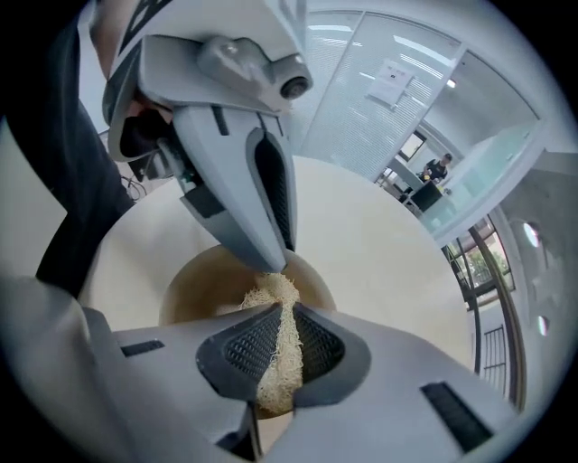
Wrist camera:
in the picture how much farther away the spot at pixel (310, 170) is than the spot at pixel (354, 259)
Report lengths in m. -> 0.133
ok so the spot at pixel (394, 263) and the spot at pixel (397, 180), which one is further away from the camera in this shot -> spot at pixel (397, 180)
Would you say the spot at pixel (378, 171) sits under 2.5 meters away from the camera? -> yep
